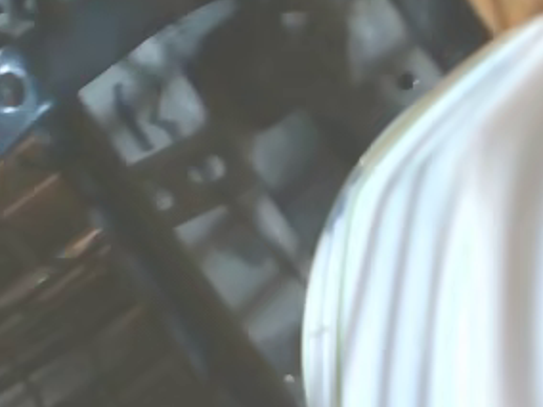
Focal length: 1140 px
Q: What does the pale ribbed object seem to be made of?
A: Glass or clear plastic
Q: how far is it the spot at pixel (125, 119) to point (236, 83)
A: Estimated: 3.1 centimeters.
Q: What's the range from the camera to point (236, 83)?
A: I'd estimate 30.5 centimeters.
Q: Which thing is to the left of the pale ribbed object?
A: A dark framework with openings in it is to the left of the pale ribbed object.
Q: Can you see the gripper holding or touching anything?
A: No gripper fingers can be clearly seen, so it's not possible to tell whether it is holding anything.
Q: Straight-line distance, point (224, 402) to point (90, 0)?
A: Estimated: 11.1 centimeters.
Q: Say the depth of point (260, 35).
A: 30.5 centimeters, roughly.
